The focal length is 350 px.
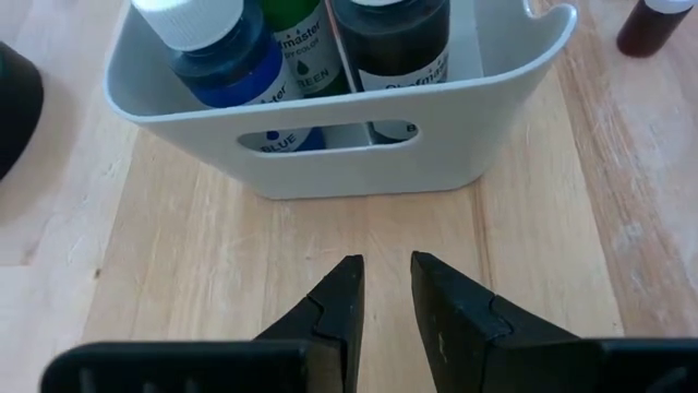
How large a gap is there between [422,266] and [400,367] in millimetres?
63

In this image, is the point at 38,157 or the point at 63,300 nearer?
the point at 63,300

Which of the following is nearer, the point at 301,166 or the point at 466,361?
the point at 466,361

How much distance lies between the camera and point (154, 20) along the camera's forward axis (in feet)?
0.319

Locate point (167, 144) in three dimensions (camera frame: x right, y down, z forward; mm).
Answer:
(-107, -32, 204)

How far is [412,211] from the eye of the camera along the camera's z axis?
0.521ft

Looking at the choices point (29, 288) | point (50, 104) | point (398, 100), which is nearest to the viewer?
point (398, 100)

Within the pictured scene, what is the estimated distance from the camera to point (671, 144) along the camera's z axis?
0.146 meters

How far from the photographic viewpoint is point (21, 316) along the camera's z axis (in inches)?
7.14

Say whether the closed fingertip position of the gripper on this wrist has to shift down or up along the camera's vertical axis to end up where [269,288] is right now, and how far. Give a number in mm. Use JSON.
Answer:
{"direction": "down", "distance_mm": 21}

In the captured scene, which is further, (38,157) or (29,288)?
(38,157)

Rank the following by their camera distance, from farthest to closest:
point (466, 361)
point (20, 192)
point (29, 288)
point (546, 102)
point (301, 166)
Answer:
point (20, 192) → point (29, 288) → point (546, 102) → point (301, 166) → point (466, 361)

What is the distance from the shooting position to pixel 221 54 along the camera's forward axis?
0.356 feet

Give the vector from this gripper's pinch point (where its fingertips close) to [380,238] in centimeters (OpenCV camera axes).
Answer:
(0.2, -0.2, 4.7)

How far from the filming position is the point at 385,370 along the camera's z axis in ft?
0.449

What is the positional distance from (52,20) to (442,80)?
12.83 inches

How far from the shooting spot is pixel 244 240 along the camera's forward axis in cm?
17.1

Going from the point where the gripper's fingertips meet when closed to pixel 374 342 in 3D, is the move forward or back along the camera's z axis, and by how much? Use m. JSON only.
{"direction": "forward", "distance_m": 0.032}

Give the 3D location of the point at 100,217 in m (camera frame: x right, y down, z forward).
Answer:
(-0.140, 0.010, 0.195)

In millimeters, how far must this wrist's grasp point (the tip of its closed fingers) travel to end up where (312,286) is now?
57

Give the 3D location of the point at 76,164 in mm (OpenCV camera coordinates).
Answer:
(-168, -22, 214)

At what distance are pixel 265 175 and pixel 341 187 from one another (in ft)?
0.109

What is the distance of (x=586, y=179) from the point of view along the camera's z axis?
0.484ft

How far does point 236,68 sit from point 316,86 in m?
0.055

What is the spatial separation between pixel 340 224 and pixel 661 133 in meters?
0.143

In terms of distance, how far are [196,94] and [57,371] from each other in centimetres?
10.2

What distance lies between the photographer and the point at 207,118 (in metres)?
0.103
